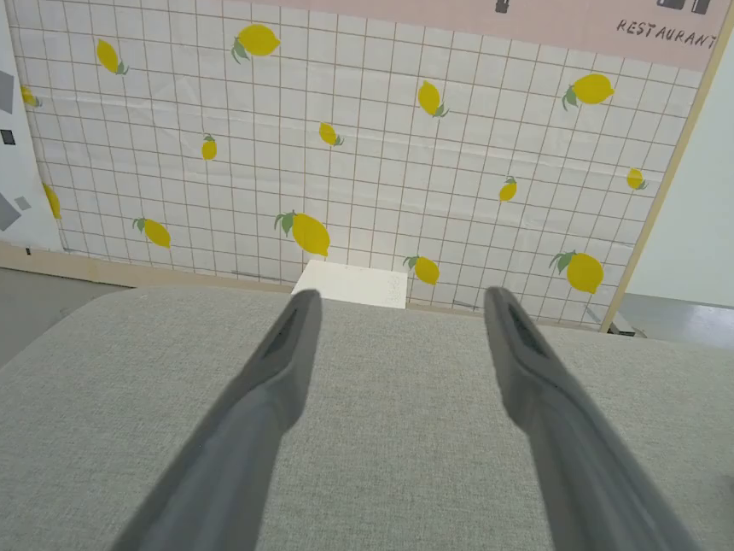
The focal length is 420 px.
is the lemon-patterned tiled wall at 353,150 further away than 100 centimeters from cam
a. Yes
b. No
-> b
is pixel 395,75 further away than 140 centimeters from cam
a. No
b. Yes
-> a
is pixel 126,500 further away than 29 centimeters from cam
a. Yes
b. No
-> b
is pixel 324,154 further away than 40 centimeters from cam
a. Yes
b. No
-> a
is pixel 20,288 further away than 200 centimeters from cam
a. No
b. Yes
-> a
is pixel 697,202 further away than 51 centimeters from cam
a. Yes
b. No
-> a
